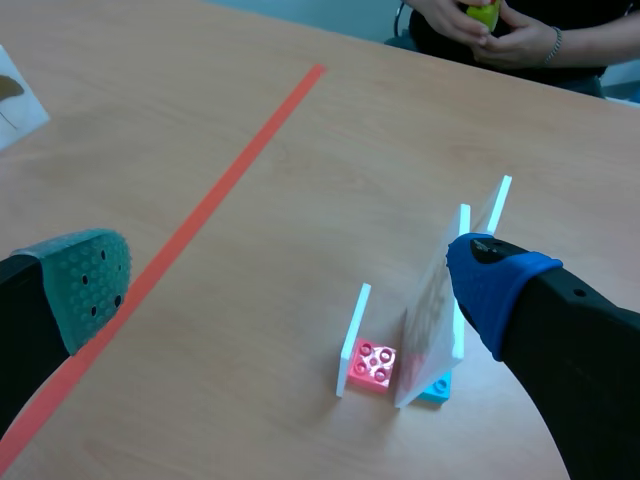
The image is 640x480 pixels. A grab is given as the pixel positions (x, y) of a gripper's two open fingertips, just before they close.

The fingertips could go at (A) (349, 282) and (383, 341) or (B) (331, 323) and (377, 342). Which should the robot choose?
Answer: B

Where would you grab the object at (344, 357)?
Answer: [[334, 329], [372, 340]]

